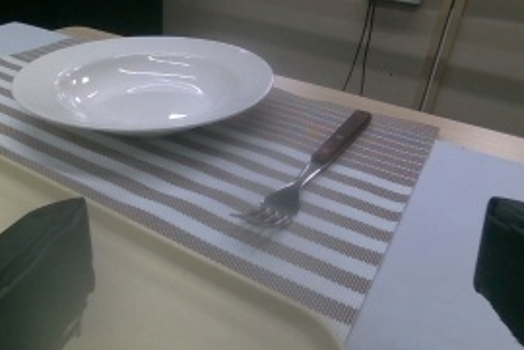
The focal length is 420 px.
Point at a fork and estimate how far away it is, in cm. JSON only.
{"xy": [276, 210], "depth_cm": 26.5}
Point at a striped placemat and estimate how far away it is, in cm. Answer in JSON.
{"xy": [191, 175], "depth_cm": 29.1}
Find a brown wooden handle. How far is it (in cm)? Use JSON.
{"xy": [350, 129], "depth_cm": 34.3}
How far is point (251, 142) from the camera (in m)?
0.336
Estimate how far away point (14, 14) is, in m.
0.907
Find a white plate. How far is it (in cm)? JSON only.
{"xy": [154, 84], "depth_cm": 40.6}
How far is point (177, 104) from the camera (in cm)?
37.4
